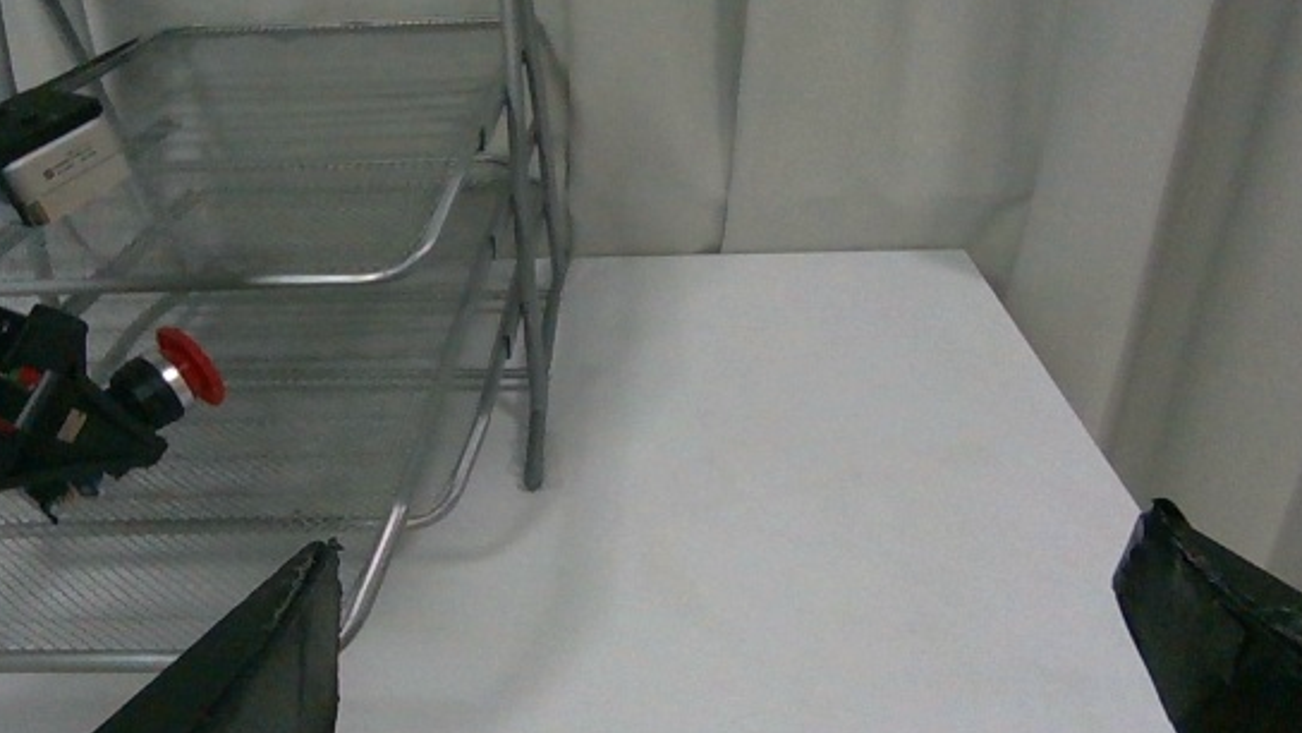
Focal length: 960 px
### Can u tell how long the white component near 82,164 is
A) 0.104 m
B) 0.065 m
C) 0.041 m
C)

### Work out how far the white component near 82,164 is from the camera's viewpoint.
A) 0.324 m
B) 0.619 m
A)

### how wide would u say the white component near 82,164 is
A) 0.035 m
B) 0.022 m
B)

